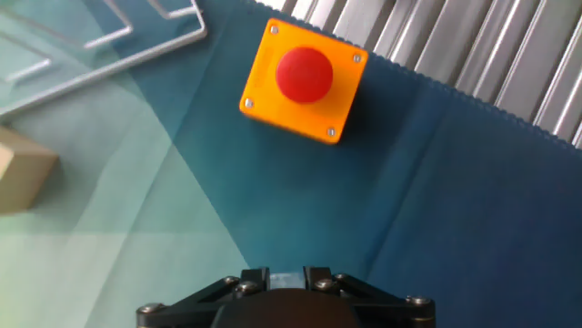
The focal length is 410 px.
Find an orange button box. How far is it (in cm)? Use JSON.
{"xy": [303, 80], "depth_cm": 27.8}
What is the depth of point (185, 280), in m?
0.360
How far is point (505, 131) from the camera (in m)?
0.364
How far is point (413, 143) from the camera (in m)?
0.364
